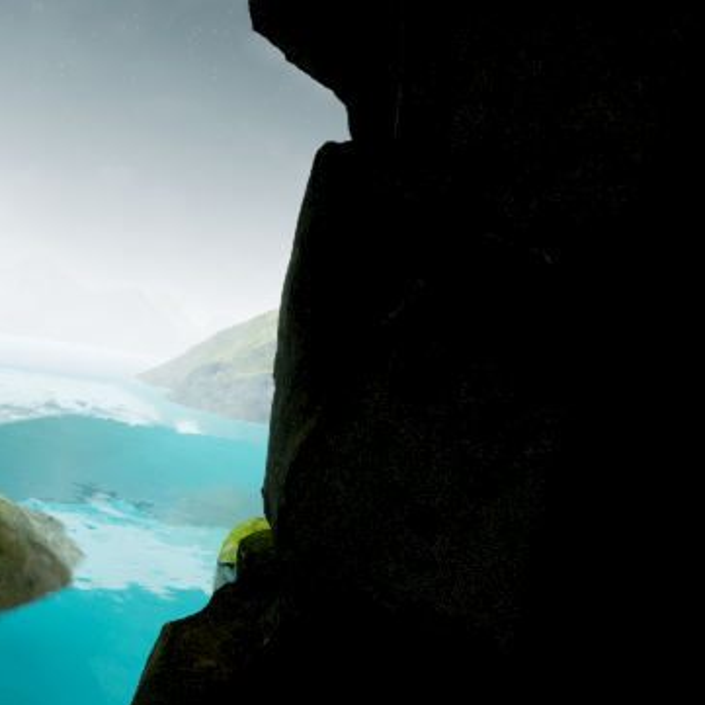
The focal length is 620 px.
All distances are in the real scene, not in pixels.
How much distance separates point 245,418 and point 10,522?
3707 centimetres

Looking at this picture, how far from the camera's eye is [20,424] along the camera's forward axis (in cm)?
6568

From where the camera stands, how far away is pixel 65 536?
1358 centimetres

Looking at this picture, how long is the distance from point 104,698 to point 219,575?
351cm

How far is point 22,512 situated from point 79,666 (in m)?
3.22

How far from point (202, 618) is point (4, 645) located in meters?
8.43

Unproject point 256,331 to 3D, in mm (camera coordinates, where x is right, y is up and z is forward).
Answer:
(-12762, 2810, 76595)

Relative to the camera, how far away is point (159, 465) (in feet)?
137

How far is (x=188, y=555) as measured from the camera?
15.4 meters

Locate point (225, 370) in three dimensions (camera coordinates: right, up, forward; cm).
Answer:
(-1208, -147, 5564)

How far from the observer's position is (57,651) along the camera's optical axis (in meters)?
10.2

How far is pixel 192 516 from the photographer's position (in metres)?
38.1

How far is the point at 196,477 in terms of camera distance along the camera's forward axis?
4187 cm

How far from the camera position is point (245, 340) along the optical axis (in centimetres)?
7527

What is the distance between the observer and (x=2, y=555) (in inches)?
412

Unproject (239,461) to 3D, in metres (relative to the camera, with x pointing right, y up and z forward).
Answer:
(-8.31, -7.41, 43.03)
